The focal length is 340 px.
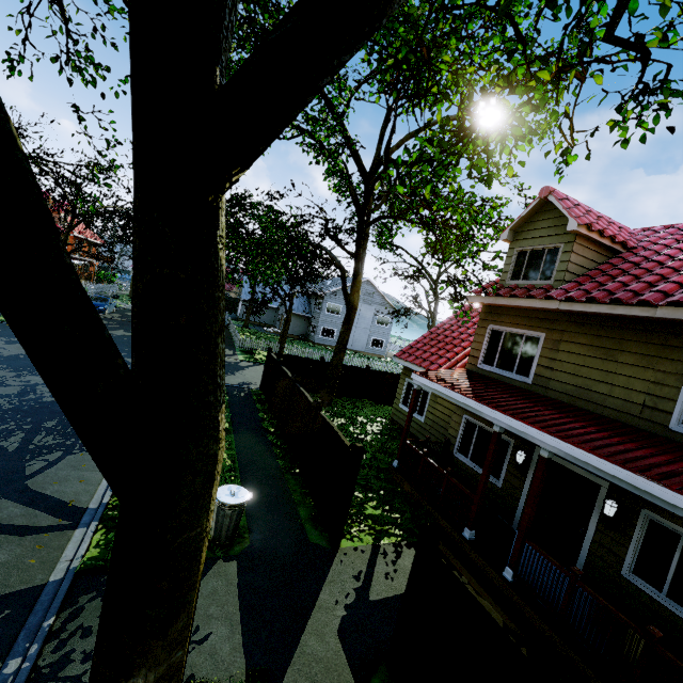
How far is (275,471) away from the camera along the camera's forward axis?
9852mm

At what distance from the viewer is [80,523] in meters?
6.49

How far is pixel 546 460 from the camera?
21.6 ft

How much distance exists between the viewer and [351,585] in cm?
632

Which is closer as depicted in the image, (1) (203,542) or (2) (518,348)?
(1) (203,542)

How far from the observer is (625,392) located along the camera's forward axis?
23.5ft

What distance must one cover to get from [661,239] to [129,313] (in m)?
38.7

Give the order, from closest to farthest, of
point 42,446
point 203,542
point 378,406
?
point 203,542, point 42,446, point 378,406

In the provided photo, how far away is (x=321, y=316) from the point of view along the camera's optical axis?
4134 cm

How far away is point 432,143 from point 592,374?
6.34 m

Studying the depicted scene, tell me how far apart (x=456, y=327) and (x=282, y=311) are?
112 ft

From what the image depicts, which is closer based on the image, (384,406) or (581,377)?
(581,377)

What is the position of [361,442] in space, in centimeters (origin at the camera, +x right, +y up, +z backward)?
(78, -396, -1341)

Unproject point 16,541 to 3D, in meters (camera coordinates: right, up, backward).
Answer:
(-5.48, -3.37, -5.75)

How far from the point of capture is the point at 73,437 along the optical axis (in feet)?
30.6

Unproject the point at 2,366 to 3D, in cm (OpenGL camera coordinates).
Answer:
(-1291, -96, -1301)

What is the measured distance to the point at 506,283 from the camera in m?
10.6

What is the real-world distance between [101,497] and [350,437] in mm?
8463

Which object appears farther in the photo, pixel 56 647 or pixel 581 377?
pixel 581 377

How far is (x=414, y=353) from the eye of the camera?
50.8ft

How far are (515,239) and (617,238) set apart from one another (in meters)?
2.47

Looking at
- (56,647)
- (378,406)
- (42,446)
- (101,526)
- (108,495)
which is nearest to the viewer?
(56,647)

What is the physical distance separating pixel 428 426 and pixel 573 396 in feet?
21.6
